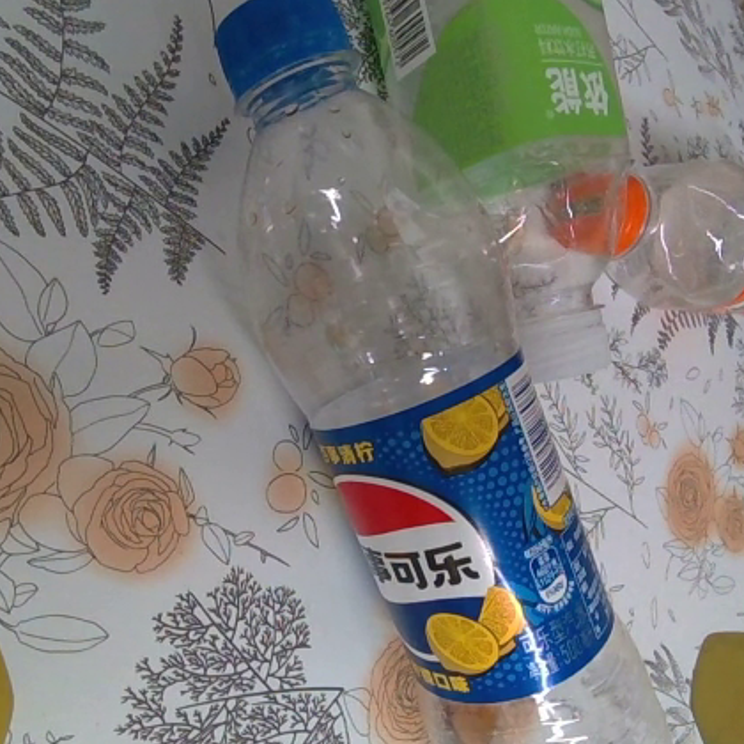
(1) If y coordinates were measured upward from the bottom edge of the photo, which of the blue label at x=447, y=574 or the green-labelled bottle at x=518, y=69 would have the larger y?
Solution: The green-labelled bottle
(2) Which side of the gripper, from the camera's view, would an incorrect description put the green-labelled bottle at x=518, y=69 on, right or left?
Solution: Left
